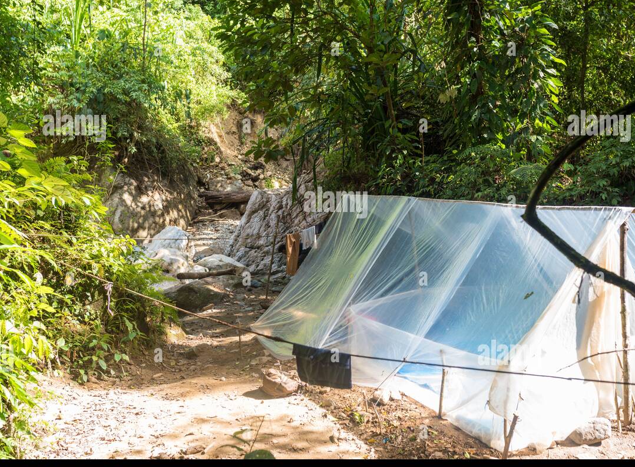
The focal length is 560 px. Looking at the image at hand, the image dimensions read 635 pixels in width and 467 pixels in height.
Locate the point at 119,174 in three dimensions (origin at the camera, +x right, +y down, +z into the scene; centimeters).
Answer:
(-322, -97, 918)

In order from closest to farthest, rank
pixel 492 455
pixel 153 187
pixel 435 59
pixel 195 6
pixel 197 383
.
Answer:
1. pixel 492 455
2. pixel 197 383
3. pixel 435 59
4. pixel 153 187
5. pixel 195 6

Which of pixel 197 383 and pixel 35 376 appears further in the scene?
pixel 197 383

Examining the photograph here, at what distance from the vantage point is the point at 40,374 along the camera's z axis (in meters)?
2.86

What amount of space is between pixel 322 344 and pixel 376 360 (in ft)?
1.51

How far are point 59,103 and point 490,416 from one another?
25.0 ft

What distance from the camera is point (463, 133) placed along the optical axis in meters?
4.96

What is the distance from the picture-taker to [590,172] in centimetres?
473

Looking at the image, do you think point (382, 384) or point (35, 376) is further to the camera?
point (382, 384)

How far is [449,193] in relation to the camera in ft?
15.7

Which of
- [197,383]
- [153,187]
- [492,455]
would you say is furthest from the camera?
[153,187]

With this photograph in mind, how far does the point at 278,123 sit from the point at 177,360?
2.72m

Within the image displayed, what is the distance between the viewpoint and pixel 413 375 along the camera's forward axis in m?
3.46

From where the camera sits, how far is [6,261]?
2.32m

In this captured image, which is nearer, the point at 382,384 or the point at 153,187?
the point at 382,384

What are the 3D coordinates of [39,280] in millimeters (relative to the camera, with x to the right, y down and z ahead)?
(-1369, 229, 2789)

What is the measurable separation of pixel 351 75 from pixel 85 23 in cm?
465

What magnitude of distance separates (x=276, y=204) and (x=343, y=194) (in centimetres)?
316

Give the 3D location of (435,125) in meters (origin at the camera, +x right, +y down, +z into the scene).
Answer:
(1.23, -1.12, 5.72)

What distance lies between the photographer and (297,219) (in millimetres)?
7704

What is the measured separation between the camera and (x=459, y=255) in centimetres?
344

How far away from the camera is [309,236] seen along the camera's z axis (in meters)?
5.53

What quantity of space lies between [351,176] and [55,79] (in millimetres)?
4731
